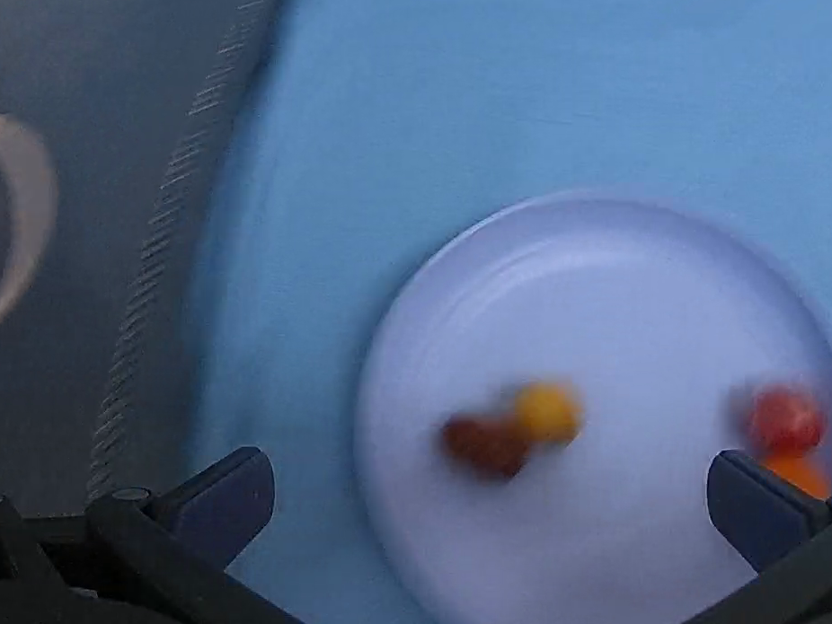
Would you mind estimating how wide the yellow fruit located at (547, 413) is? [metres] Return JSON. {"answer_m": 0.03}
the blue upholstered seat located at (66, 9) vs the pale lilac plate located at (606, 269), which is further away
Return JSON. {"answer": "pale lilac plate"}
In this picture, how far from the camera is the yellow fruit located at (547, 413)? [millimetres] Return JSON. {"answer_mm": 244}
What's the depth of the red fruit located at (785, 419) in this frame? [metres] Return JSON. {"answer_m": 0.25}
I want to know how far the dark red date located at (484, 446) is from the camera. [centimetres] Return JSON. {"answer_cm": 24}
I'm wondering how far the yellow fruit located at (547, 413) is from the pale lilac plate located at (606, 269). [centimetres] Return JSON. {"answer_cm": 8}
